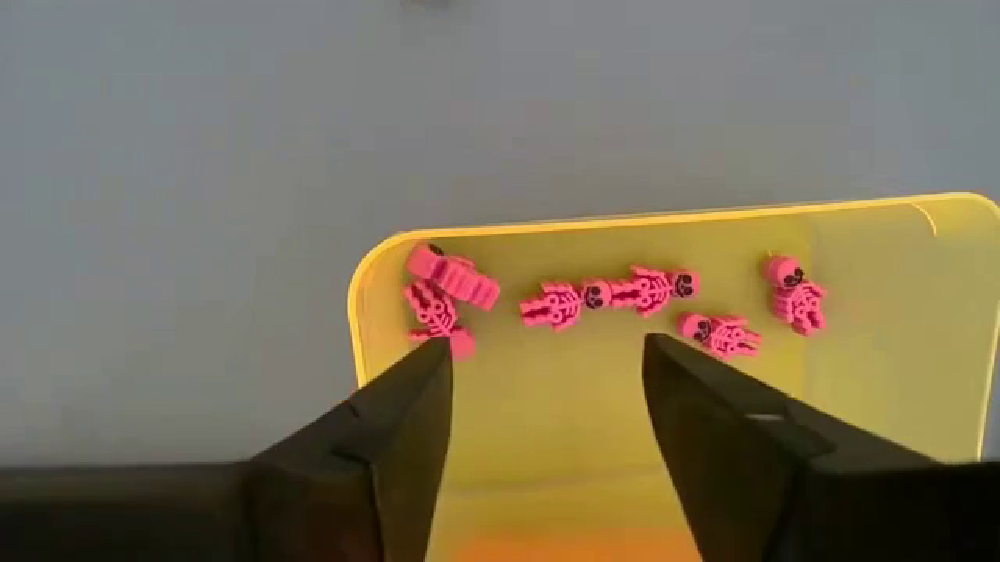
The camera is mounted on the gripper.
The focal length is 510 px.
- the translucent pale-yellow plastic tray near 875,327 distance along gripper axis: 7 cm
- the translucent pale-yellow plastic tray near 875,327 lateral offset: 13 cm right
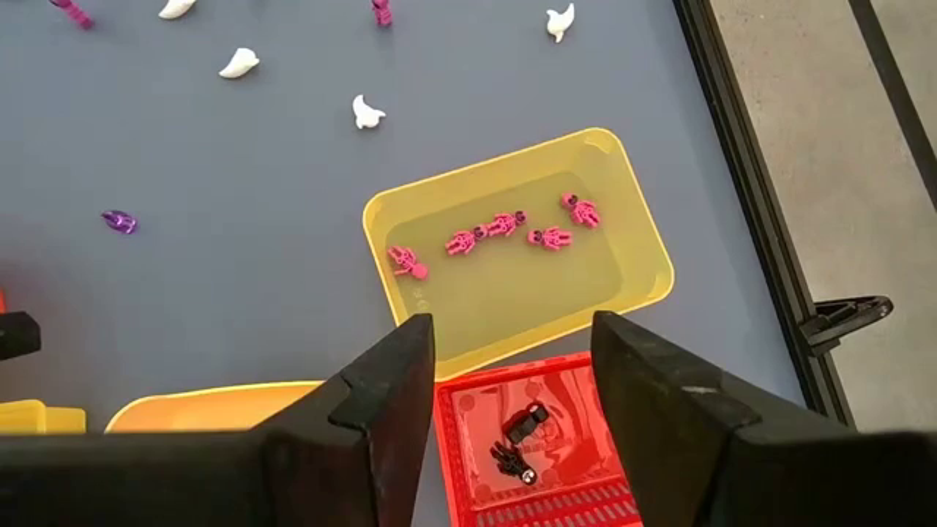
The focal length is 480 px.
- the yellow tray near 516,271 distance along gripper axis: 25 cm
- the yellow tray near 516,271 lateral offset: 3 cm right
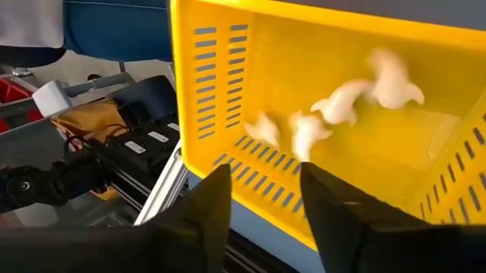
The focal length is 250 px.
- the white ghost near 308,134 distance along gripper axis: 5 cm
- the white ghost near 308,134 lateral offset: 3 cm right
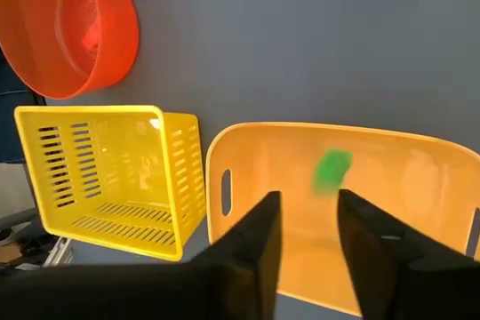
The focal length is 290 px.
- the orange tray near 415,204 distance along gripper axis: 7 cm
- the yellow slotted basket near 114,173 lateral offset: 18 cm left
